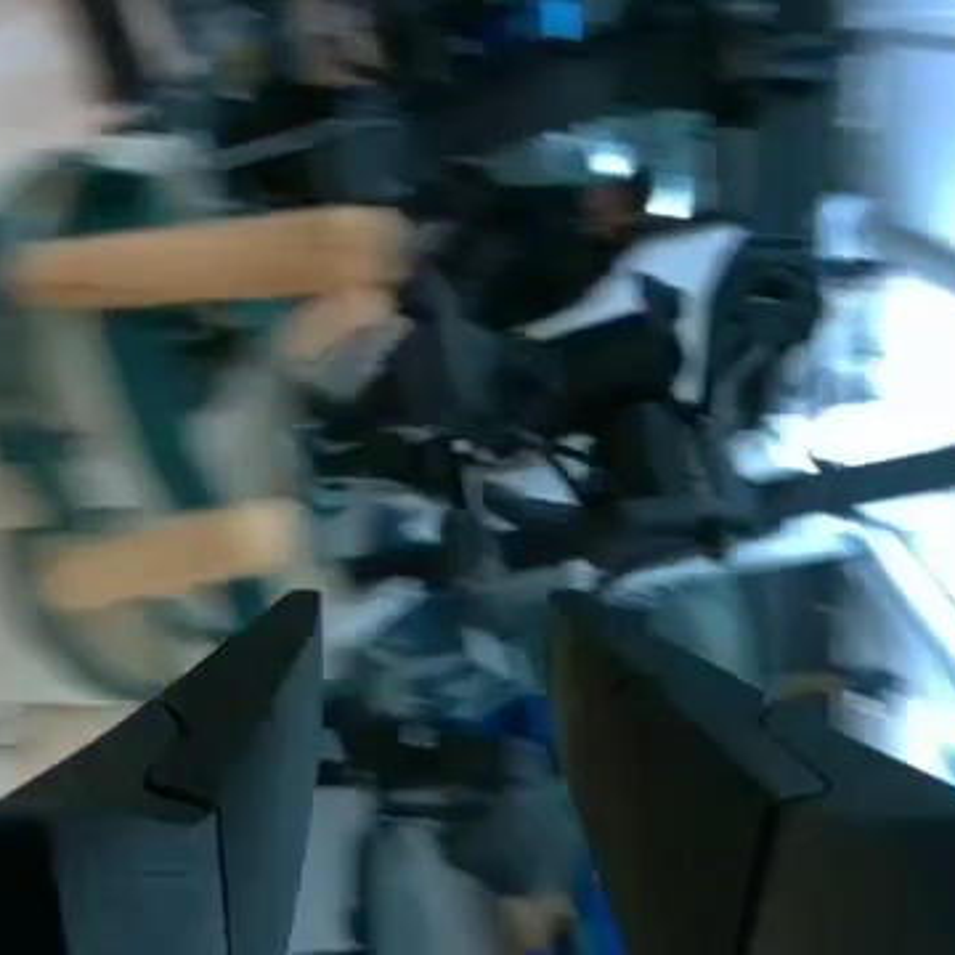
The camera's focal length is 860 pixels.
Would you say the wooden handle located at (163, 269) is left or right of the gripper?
Left
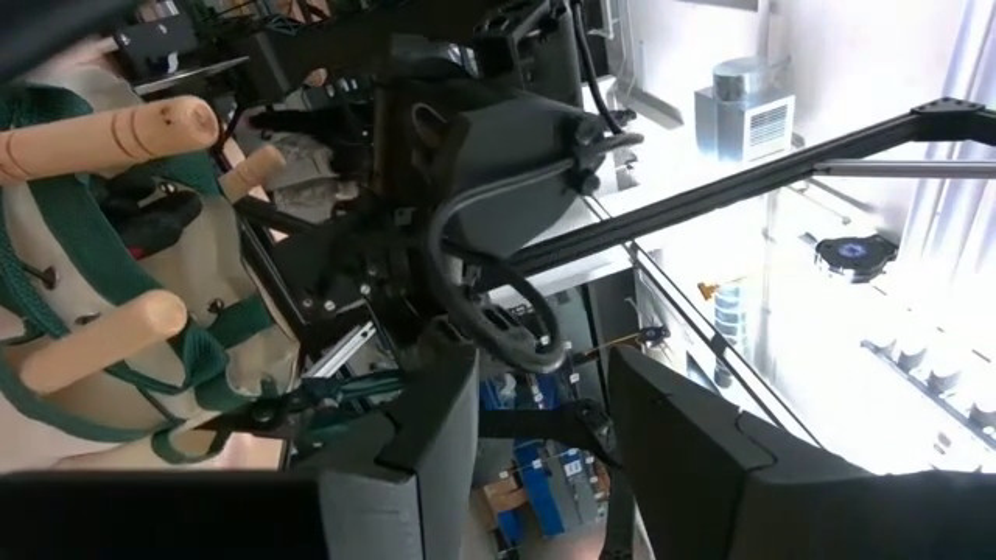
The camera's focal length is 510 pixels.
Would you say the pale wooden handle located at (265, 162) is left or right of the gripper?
Left
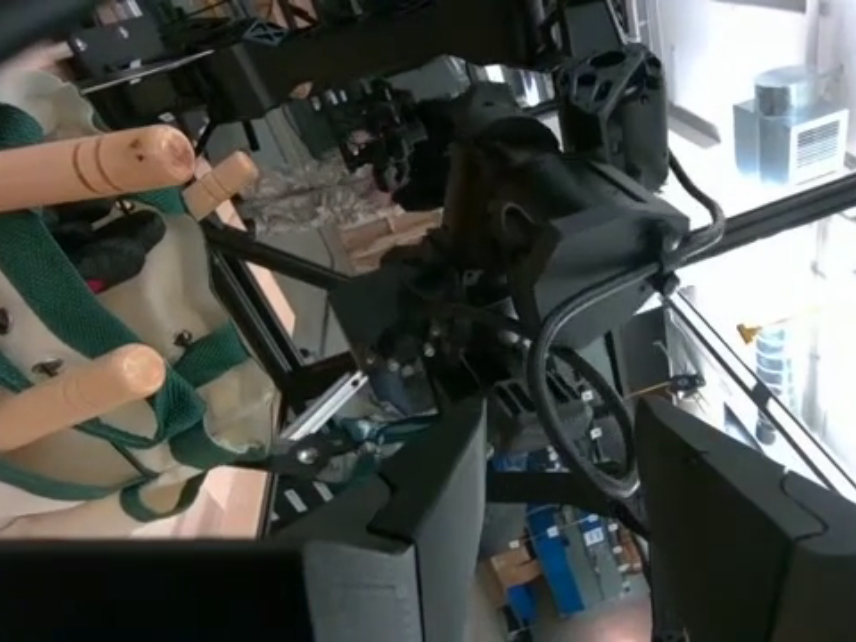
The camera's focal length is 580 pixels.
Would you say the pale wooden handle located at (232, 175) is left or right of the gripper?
Left
